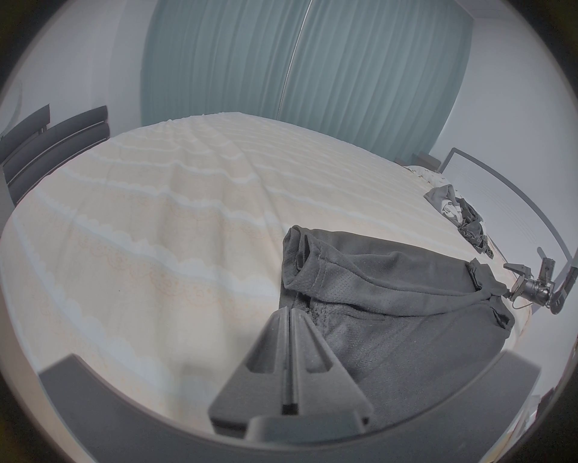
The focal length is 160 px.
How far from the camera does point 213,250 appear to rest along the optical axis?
12.6 centimetres

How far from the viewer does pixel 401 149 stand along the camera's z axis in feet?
4.470

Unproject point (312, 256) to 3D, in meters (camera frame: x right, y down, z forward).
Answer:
(0.019, 0.019, 0.116)

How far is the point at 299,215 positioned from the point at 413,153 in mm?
2059

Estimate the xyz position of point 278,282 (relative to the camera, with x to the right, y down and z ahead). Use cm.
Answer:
(-0.7, 4.1, 12.3)

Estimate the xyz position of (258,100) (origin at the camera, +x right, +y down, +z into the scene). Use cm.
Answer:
(-26.0, -117.2, 114.0)

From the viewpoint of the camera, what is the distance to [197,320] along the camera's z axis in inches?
3.28

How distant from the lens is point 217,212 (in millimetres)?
160

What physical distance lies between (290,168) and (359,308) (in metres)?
0.275

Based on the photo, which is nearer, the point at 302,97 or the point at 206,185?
the point at 206,185

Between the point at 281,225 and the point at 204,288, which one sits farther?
the point at 281,225

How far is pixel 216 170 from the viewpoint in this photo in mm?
225

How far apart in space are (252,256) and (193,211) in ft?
0.277

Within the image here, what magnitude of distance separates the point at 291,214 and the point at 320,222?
0.125 ft

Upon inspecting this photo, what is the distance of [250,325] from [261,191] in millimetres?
164

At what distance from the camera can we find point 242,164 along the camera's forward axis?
0.254 metres

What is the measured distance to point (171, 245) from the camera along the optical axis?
115 millimetres

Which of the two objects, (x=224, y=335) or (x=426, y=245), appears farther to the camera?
(x=426, y=245)

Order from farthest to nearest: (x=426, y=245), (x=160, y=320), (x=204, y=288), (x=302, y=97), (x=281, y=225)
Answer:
1. (x=302, y=97)
2. (x=426, y=245)
3. (x=281, y=225)
4. (x=204, y=288)
5. (x=160, y=320)

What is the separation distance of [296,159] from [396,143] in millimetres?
1680

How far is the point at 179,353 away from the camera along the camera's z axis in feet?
0.210

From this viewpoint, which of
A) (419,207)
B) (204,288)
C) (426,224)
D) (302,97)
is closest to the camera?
(204,288)

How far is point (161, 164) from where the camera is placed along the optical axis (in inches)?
8.11
